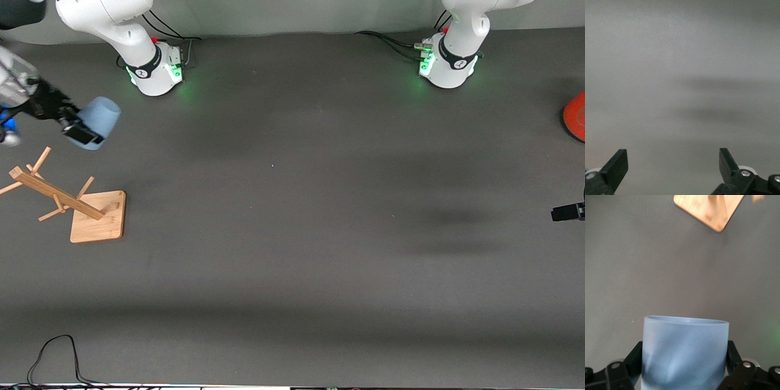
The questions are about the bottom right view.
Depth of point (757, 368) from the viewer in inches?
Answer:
roughly 4.1 inches
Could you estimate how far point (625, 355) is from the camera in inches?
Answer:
roughly 24.7 inches
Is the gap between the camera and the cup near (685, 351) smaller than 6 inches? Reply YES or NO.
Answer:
YES
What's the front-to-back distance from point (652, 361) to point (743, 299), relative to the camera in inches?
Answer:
roughly 15.9 inches
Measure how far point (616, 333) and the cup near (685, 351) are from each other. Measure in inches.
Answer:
roughly 22.1 inches
